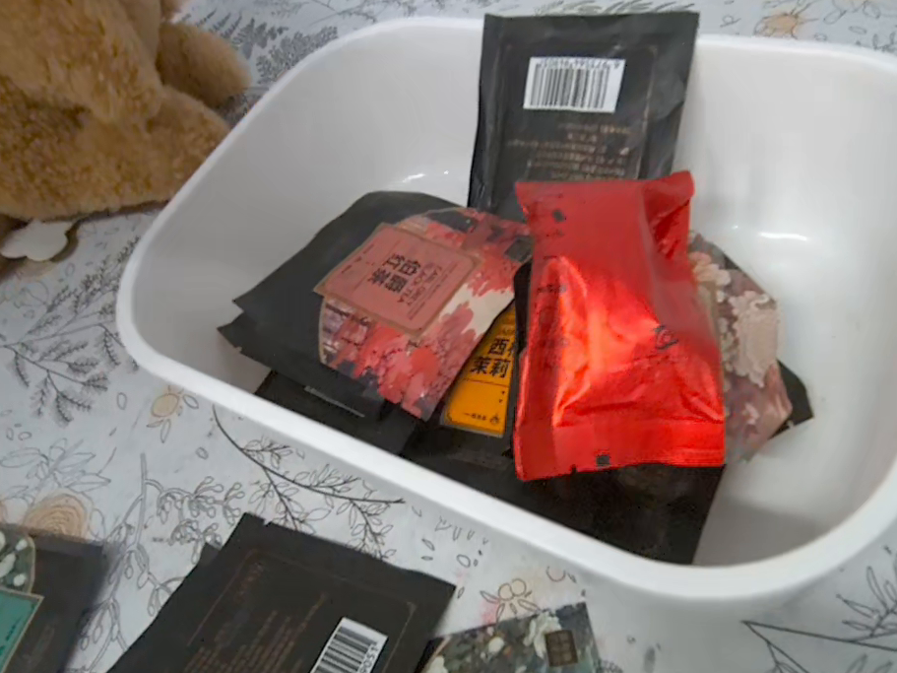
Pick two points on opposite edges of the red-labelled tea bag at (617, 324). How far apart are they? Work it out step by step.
True span ≈ 5.0 cm
Opposite edges: (527, 331), (709, 318)
Apparent span = √((709 - 527)² + (331 - 318)²) = 182 px
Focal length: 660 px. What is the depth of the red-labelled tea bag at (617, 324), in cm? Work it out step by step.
Distance = focal length · true span / apparent span = 660 · 5.0 / 182 = 18.1 cm
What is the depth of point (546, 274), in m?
0.170
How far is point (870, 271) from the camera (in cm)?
21.8
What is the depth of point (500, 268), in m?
0.225
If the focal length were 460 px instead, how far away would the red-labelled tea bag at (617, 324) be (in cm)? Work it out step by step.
Distance = focal length · true span / apparent span = 460 · 5.0 / 182 = 12.6 cm
